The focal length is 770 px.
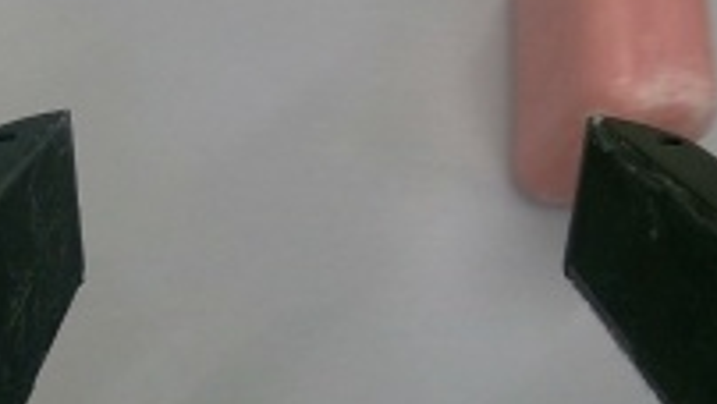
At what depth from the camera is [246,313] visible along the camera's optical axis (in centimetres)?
18.9

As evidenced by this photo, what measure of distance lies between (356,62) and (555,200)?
66mm

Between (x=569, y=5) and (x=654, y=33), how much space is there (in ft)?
0.072

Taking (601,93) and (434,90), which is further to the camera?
(434,90)

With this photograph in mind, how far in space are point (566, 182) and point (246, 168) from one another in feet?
0.265

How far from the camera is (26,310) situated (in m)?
0.087

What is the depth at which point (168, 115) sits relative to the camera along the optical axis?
204 millimetres

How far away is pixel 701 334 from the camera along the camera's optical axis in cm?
8.6

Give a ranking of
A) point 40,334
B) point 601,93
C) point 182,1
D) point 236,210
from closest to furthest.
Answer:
point 40,334 → point 601,93 → point 236,210 → point 182,1

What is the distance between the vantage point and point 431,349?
7.61 inches

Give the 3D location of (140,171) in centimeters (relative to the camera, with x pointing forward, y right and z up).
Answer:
(19.7, -5.7, 0.8)

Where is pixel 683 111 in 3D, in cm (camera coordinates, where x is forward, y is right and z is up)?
(16.6, 6.7, 1.9)

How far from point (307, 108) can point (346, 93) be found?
0.039 ft

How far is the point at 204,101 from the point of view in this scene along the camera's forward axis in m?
0.208

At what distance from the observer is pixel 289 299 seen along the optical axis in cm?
19.2

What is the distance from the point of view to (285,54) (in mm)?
217

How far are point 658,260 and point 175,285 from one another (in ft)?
0.409

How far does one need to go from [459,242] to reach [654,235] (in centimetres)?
11.2

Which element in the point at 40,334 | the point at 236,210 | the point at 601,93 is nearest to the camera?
the point at 40,334

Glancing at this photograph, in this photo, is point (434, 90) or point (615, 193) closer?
point (615, 193)

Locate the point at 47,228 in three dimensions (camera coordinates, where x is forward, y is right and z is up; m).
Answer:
(0.094, -0.039, -0.003)

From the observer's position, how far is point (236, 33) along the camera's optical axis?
8.54 inches

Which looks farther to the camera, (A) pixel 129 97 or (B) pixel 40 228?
(A) pixel 129 97
